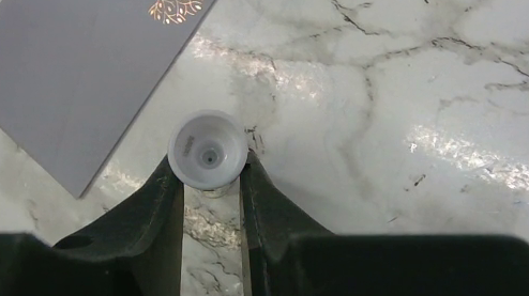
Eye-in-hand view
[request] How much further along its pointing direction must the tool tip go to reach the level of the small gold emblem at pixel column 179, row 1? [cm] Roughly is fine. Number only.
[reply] 9
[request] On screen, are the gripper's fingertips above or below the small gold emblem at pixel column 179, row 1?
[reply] below
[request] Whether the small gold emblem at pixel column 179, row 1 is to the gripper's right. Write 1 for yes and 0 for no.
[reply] 0
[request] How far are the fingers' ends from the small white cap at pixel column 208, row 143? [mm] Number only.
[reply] 37
